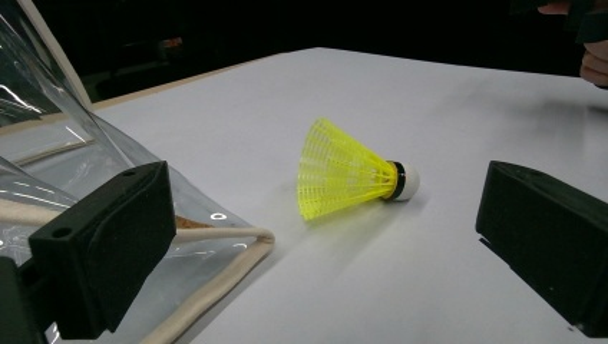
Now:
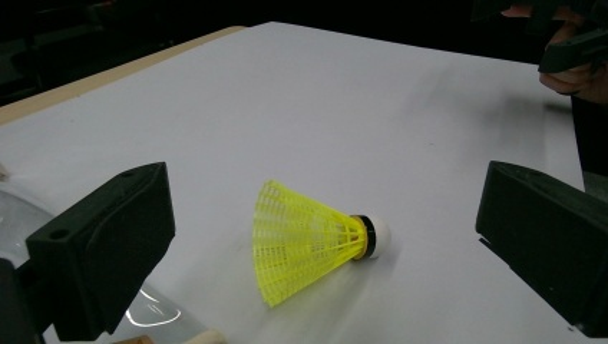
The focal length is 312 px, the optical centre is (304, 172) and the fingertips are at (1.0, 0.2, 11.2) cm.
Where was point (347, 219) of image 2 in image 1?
[383, 163]
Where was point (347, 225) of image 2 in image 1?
[382, 168]
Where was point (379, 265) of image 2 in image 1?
[408, 208]
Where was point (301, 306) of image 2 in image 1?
[337, 228]
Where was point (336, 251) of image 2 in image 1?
[368, 188]
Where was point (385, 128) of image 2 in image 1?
[418, 119]
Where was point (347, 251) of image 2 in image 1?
[378, 190]
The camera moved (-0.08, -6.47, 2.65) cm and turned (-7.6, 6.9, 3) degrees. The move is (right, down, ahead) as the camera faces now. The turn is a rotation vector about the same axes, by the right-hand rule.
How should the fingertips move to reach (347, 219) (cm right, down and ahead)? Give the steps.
Same point in image 1: (383, 163)
Lens distortion: small
Corrected for the turn = (383, 163) rotated by (7.6, -6.9, -3) degrees = (343, 119)
Shift in y = 119 - 219 = -100 px
Pixels from centre = 119 - 172 = -53 px
Depth = (focal length * move down - pixels from centre * move ahead) / shift = (312 * (-6.47) - (-53) * 2.65) / (-100) = (-2018.64 - (-140.45)) / (-100) = -1878.19 / (-100) = 18.8 cm
Right of the camera = (x - centre x) * depth / focal length = (347 - 304) * 18.8 / 312 = 2.6 cm
Down from the camera = (y - centre y) * depth / focal length = (219 - 172) * 18.8 / 312 = 2.8 cm
Offset = (right, down, depth) - fingertips = (2.6, 2.8, 18.8) - (1.0, 0.2, 11.2) = (1.6, 2.6, 7.6) cm
Would the fingertips close on that exact spot? no
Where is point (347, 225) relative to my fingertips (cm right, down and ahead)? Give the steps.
Same point in image 1: (382, 168)
Lens distortion: small
Corrected for the turn = (382, 168) rotated by (7.6, -6.9, -3) degrees = (342, 124)
Shift in y = 124 - 225 = -101 px
Pixels from centre = 124 - 172 = -48 px
Depth = (focal length * move down - pixels from centre * move ahead) / shift = (312 * (-6.47) - (-48) * 2.65) / (-101) = (-2018.64 - (-127.2)) / (-101) = -1891.44 / (-101) = 18.7 cm
Right of the camera = (x - centre x) * depth / focal length = (347 - 304) * 18.7 / 312 = 2.6 cm
Down from the camera = (y - centre y) * depth / focal length = (225 - 172) * 18.7 / 312 = 3.2 cm
Offset = (right, down, depth) - fingertips = (2.6, 3.2, 18.7) - (1.0, 0.2, 11.2) = (1.6, 3.0, 7.5) cm
Would the fingertips close on that exact spot? no
